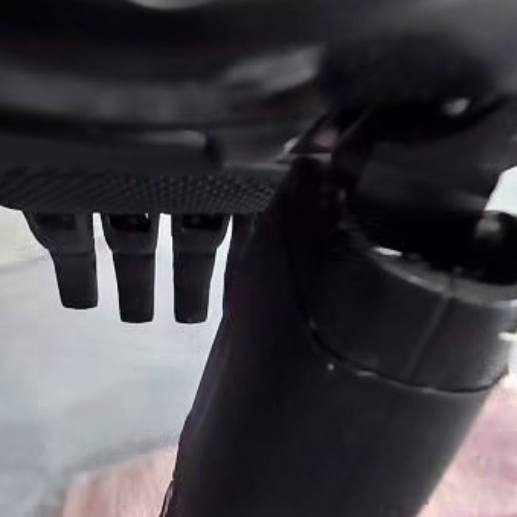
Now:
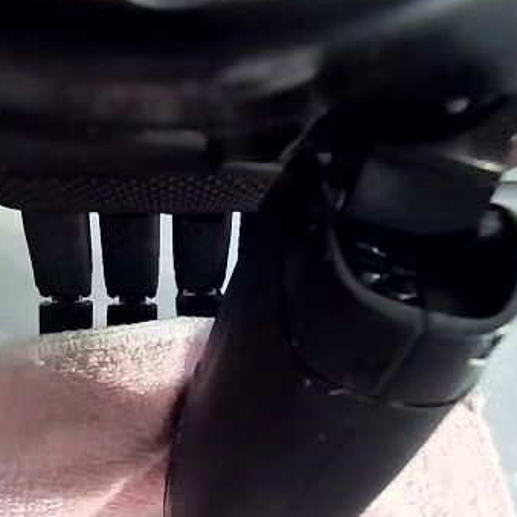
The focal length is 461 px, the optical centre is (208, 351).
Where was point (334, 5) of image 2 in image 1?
on the gripper
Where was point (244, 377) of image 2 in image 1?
on the gripper
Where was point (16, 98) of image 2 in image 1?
on the gripper
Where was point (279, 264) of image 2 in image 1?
on the gripper
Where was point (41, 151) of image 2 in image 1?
on the gripper
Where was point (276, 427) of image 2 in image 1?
on the gripper
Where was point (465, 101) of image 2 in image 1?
on the gripper
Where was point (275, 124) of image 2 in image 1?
on the gripper
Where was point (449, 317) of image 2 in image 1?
on the gripper
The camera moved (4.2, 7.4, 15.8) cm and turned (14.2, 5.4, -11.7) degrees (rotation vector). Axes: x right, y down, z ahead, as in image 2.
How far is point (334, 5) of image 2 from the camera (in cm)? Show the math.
In image 1: it moves with the camera, so can't triangulate
Estimated depth ~ 4.1 cm
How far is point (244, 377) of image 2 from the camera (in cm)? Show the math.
In image 1: it moves with the camera, so can't triangulate
Estimated depth ~ 6.0 cm
